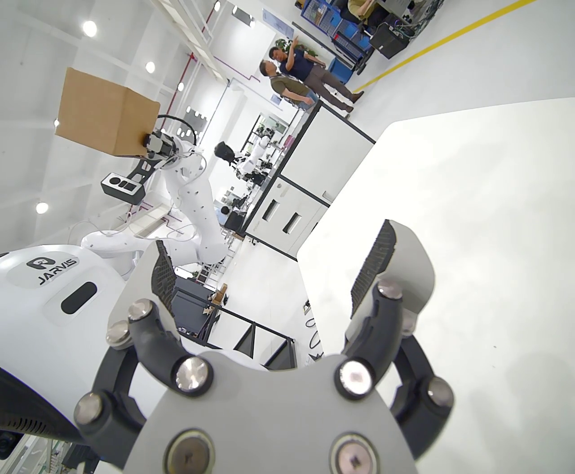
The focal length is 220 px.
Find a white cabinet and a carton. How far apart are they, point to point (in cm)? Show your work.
White cabinet: at (306, 180), depth: about 106.0 cm
Carton: at (106, 118), depth: about 24.5 cm
Gap across the image: about 34.3 cm
Depth gap = 106.0 - 24.5 = 81.5 cm
Total distance = sqrt(gap across the image^2 + depth gap^2) = sqrt(34.3^2 + 81.5^2) = 88.4 cm
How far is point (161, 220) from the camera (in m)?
5.20
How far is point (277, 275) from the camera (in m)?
2.85
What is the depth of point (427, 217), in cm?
40.6
